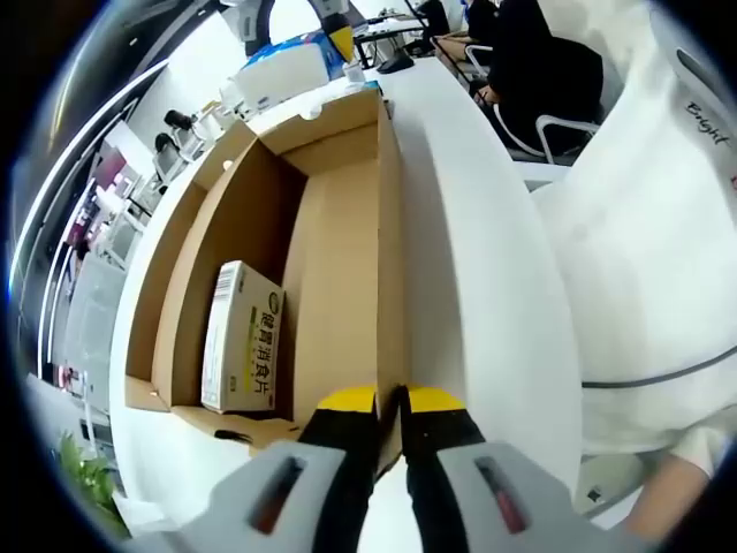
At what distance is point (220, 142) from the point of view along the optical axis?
231 mm

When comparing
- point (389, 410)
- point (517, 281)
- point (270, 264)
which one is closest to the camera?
point (389, 410)

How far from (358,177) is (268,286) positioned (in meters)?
0.160

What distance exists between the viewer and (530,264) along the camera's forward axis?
6.92 inches

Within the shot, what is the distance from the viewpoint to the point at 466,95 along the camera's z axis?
30.9 cm

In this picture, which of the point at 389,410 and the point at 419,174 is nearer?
the point at 389,410

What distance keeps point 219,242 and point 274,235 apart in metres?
0.081

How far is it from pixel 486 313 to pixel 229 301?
19.7 cm

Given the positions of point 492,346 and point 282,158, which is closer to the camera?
point 492,346

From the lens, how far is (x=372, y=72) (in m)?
0.476

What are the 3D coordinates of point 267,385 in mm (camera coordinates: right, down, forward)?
(-104, 93, 183)

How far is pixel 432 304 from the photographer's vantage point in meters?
0.188

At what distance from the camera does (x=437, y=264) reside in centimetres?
20.0

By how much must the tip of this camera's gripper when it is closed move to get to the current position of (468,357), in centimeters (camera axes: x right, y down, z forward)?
(6.3, 0.6, 3.9)

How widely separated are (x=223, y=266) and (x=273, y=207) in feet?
0.359

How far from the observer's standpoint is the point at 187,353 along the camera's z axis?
0.443 ft

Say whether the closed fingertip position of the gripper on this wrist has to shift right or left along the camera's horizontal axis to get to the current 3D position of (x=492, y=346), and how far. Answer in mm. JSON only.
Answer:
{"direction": "right", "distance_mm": 81}

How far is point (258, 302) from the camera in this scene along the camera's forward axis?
191 mm

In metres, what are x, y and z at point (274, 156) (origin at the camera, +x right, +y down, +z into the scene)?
(-0.138, -0.156, 0.253)

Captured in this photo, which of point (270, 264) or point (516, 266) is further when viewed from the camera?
point (270, 264)

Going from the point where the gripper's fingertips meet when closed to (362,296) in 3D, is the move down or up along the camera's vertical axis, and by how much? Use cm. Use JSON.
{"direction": "up", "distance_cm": 3.7}

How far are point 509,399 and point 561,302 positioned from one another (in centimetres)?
8.6

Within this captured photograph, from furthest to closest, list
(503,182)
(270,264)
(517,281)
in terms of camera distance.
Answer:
(270,264) → (503,182) → (517,281)

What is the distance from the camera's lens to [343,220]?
0.246 metres

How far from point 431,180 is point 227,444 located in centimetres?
37.0

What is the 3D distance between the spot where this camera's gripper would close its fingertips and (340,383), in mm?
71

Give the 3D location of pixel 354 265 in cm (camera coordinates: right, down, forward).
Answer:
(-2.8, -1.3, 21.9)
